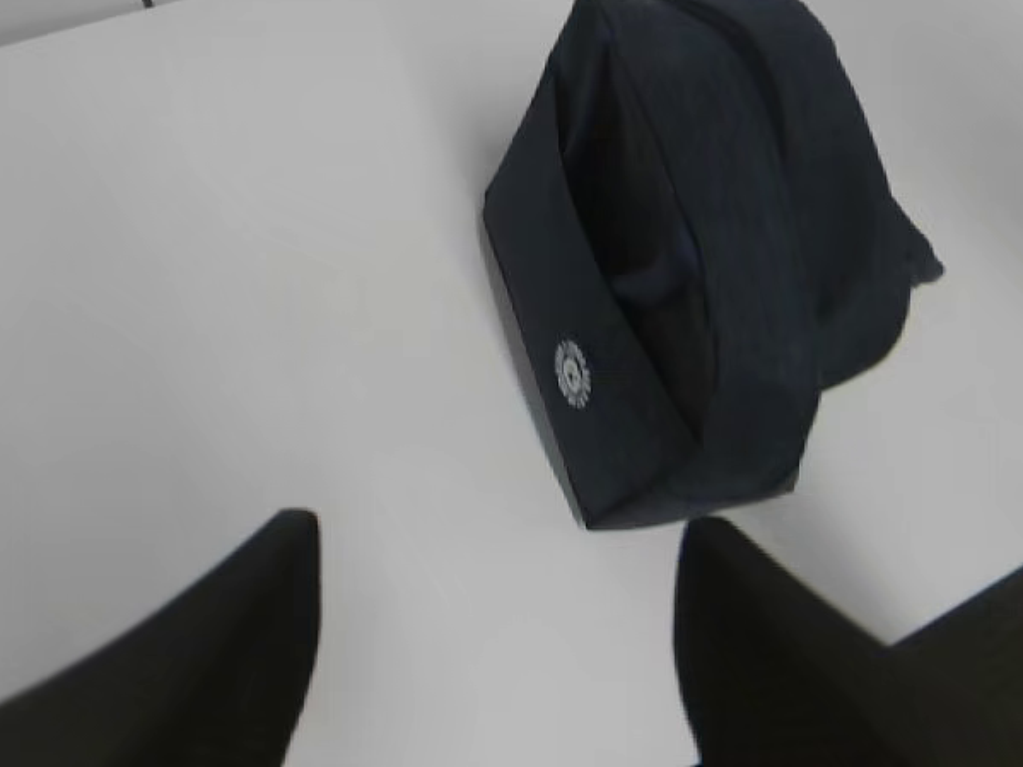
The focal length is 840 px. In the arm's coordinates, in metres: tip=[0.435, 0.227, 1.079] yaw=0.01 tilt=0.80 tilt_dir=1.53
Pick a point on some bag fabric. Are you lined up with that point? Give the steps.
Bag fabric: at (711, 255)
Where the gripper would land, going straight down: (454, 679)
Offset right in the image ≈ 0.087 m
Offset up in the image ≈ 0.138 m
Image right, in the arm's axes = (cos(yaw), sin(yaw)) = (cos(0.01), sin(0.01)) = (1.000, 0.010)
Image up, in the arm's axes = (-sin(yaw), cos(yaw)) = (-0.010, 1.000)
Move = offset right × image right + offset up × image up = 0.087 × (1.000, 0.010) + 0.138 × (-0.010, 1.000) = (0.086, 0.139) m
Target = tip + move = (0.435, 0.227) + (0.086, 0.139) = (0.521, 0.366) m
Distance to move = √(0.086² + 0.139²) = 0.163 m
Lined up (within 0.02 m)? 0.163 ≥ 0.02, so no
